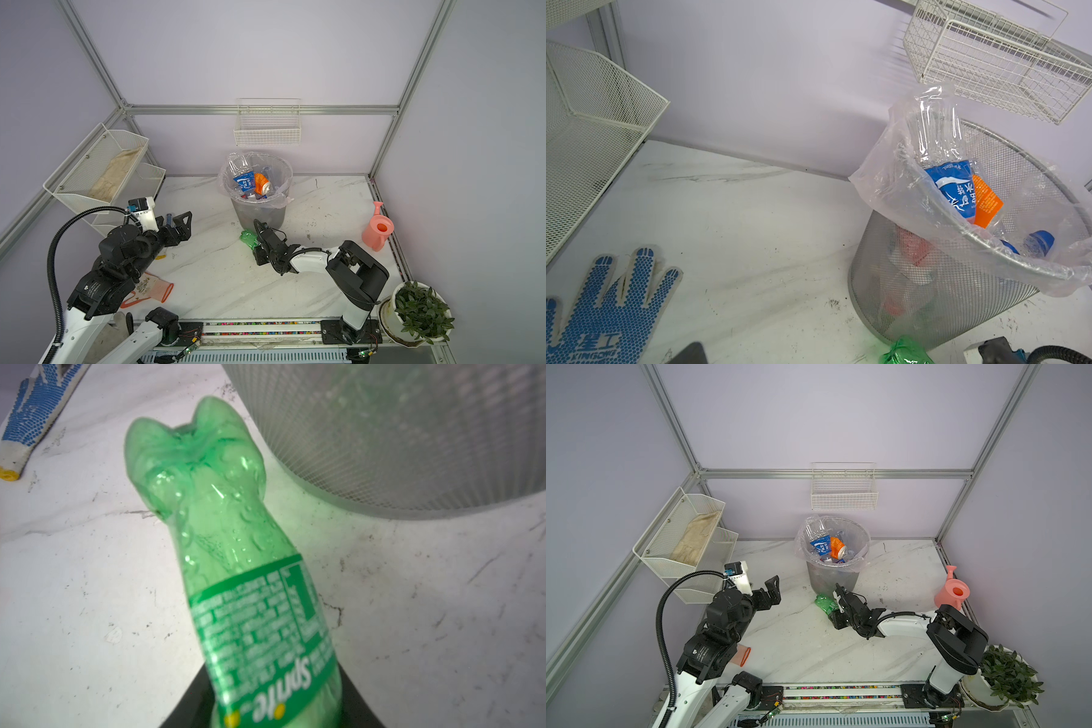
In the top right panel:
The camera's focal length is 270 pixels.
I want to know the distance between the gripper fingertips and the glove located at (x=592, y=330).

Close to 42.2 centimeters.

